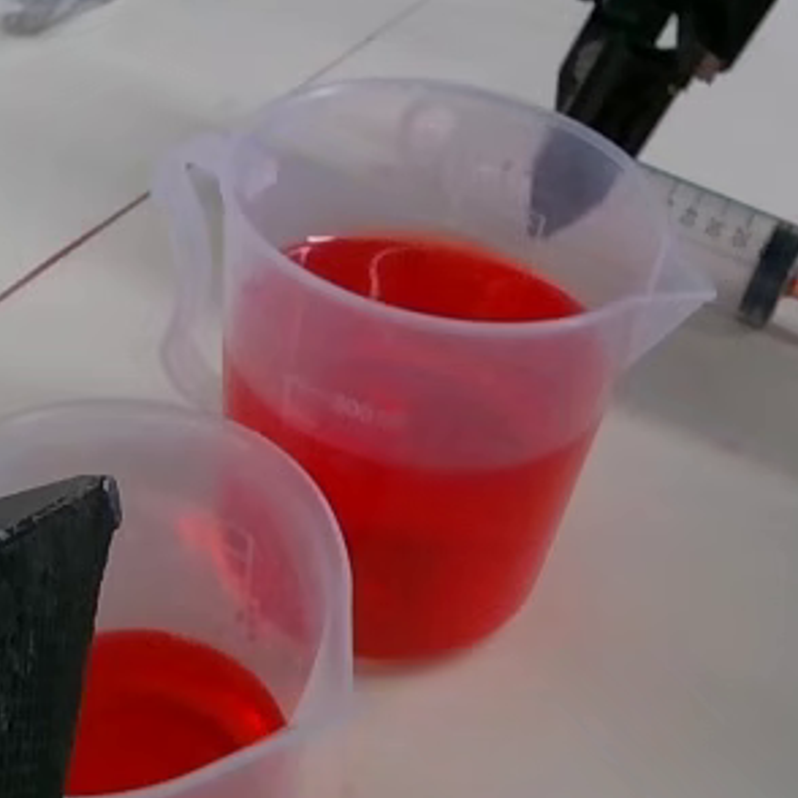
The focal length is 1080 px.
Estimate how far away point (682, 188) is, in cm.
35.3
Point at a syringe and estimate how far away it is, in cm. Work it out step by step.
Location: (745, 248)
Opposite edges: (737, 317), (777, 219)
Size in the image = √((777 - 737)² + (317 - 219)²) = 106 px
Physical size ≈ 3.4 cm
Distance = focal length · physical size / size in the image = 1080 · 3.4 / 106 = 34.6 cm
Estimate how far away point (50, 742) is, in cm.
8.1
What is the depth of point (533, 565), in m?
0.251
